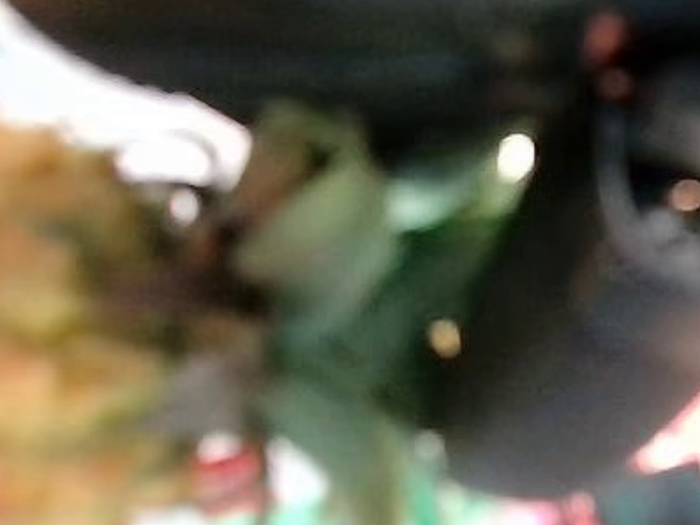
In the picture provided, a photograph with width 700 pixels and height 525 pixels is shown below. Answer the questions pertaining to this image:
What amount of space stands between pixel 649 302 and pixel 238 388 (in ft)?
0.212

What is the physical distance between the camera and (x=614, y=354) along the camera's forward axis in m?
0.060

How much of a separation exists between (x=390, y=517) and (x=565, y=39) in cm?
7.5

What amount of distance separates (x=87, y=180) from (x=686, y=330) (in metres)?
0.086

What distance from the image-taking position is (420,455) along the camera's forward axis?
0.099 metres

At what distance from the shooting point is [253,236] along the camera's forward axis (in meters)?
0.083

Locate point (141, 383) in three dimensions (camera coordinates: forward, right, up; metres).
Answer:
(0.087, -0.031, -0.019)

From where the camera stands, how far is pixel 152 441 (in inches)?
3.60

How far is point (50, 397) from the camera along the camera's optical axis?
8.3 cm

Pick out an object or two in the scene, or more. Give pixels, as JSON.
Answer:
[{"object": "leaves", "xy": [327, 266]}]

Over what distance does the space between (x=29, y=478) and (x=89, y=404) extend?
1.3cm

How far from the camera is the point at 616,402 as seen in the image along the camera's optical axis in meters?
0.067

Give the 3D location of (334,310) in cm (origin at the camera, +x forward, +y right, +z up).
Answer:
(8.8, -0.3, -0.8)

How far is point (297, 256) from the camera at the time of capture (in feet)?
0.270

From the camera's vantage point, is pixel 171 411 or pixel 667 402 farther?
pixel 171 411

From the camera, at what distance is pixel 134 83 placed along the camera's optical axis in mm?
72

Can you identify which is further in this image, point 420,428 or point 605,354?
point 420,428
